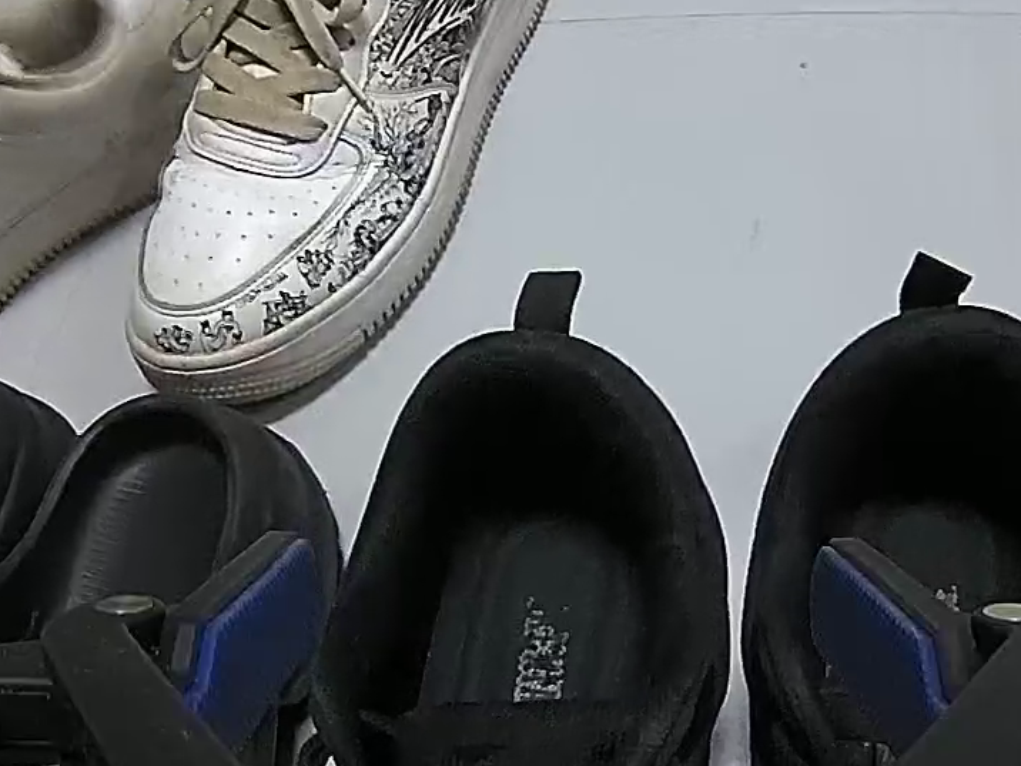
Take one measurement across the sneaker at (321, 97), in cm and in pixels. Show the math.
True size ≈ 12.9 cm
Endpoints: (182, 40), (475, 161)
Size in pixels = √((475 − 182)² + (161 − 40)²) = 317 px
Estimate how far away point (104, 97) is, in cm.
39.7
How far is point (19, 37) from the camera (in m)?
0.399
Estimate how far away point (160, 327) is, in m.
0.357
